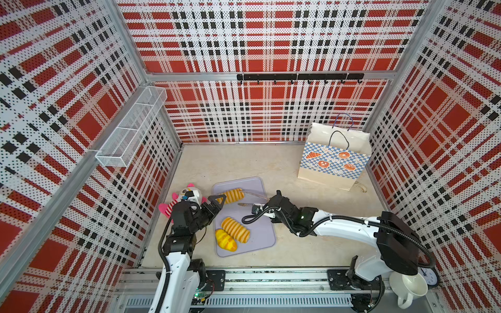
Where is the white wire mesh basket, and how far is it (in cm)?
(119, 150), 69.2 cm
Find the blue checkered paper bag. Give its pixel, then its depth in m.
(334, 155), 0.865 m
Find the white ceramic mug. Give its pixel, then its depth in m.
(407, 302), 0.648 m
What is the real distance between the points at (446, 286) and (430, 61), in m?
0.85
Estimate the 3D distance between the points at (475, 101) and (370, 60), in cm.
42.8
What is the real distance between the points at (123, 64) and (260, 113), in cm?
66.6
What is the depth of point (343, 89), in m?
0.99
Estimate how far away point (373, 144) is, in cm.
113.6
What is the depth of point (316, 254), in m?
0.82
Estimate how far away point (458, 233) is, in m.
0.65
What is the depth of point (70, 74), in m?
0.57
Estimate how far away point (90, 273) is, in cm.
62.7
